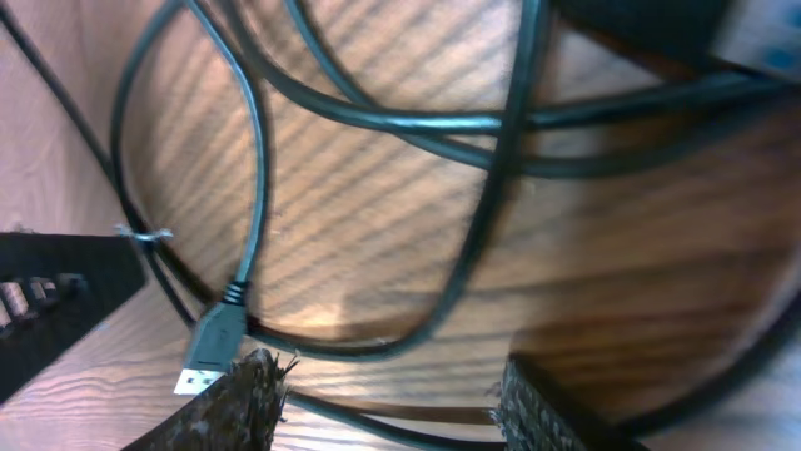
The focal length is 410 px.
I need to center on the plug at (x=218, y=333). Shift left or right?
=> Left.
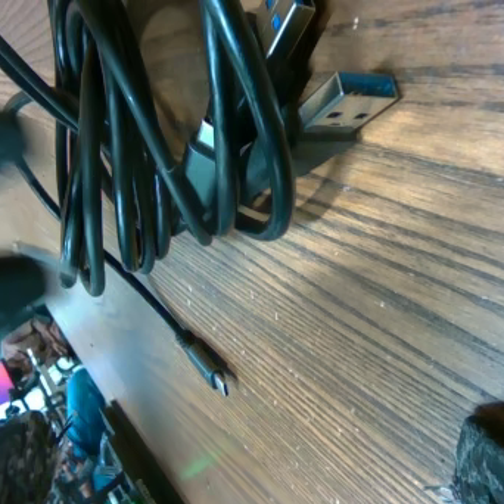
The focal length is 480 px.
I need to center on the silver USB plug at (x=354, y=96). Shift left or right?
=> Right.
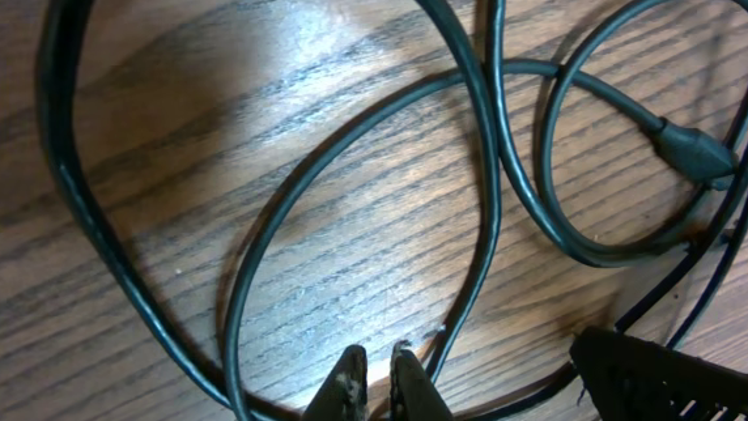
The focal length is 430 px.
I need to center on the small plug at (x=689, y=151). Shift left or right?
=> Right.
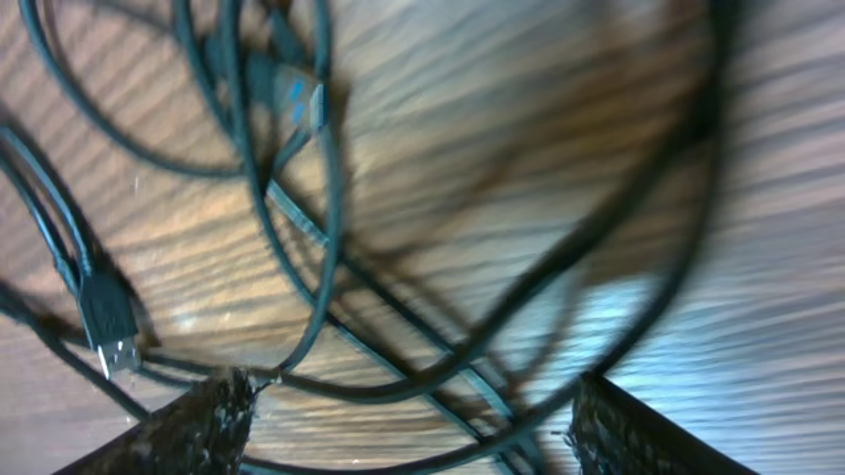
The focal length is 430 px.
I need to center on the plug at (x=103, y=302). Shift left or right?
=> Left.
